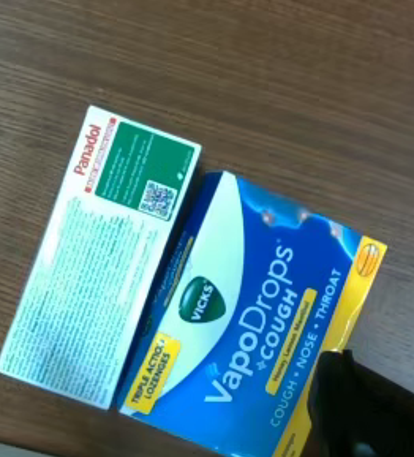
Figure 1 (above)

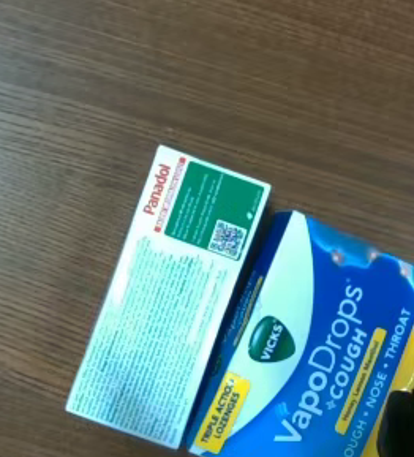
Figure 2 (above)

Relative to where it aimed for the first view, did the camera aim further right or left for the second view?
left

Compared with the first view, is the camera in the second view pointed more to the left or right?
left

